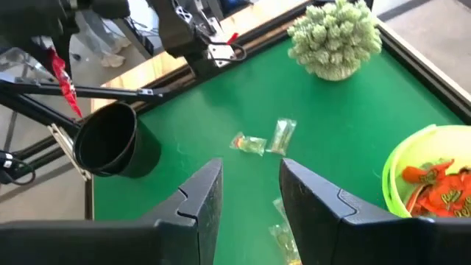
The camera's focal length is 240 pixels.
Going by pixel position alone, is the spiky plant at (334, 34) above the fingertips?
yes
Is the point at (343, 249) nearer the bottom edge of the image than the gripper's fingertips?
yes
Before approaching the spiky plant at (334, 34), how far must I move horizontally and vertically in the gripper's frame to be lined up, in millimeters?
151 right, 66 up
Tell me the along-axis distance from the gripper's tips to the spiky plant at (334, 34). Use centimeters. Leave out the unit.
31.7
